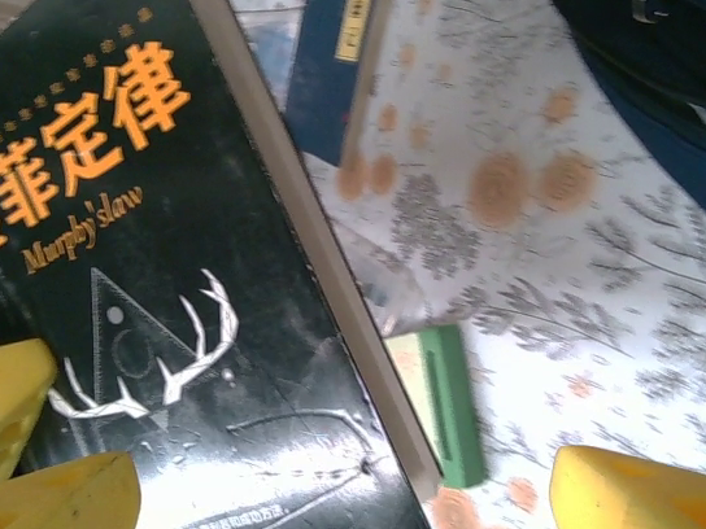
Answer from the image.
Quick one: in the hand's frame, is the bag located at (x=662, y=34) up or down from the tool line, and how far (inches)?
up 3 in
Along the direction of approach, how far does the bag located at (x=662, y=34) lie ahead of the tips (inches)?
5 in
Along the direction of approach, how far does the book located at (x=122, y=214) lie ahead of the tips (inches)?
3 in
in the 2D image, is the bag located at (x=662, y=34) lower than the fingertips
no
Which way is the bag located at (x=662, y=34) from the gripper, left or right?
right
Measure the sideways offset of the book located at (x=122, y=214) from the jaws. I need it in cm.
left 7 cm
